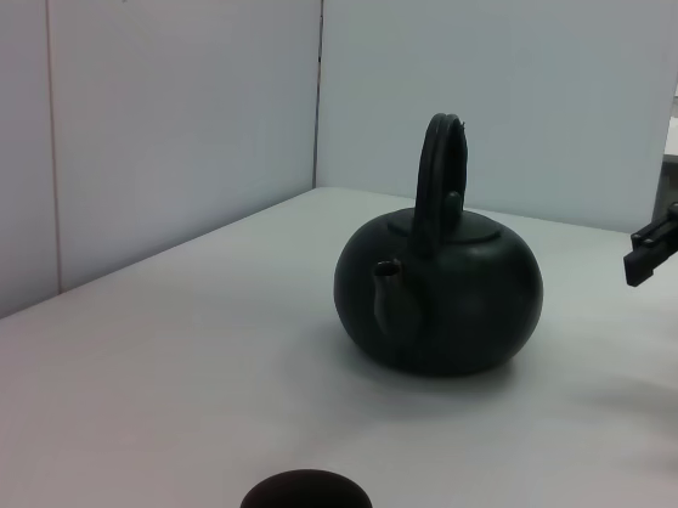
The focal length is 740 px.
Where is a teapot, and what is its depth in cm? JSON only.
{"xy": [442, 289], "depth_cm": 42.1}
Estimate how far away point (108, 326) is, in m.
0.510
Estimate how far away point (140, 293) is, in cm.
57.2
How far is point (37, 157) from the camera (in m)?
0.529
